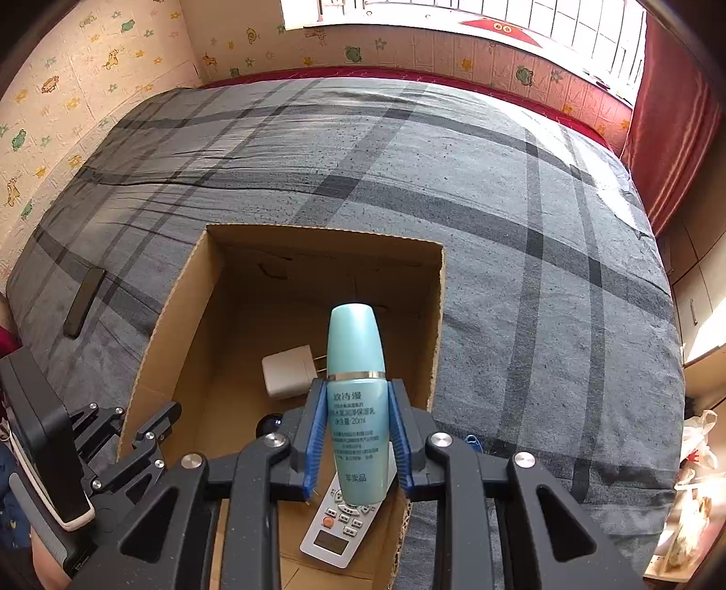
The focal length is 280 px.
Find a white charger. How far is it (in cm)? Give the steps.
Pixel: (288, 375)
Endpoints: (290, 349), (300, 394)
Apparent size = √((300 − 290)² + (394 − 349)²) = 46 px
Physical size ≈ 4.3 cm
Distance = focal length × physical size / apparent size = 280 × 4.3 / 46 = 26.2 cm
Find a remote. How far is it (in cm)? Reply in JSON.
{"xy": [340, 522], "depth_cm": 19.0}
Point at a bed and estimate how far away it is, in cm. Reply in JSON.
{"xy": [522, 227], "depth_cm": 34.3}
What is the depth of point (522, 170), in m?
0.406
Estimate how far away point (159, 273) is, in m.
0.355
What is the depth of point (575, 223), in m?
0.347
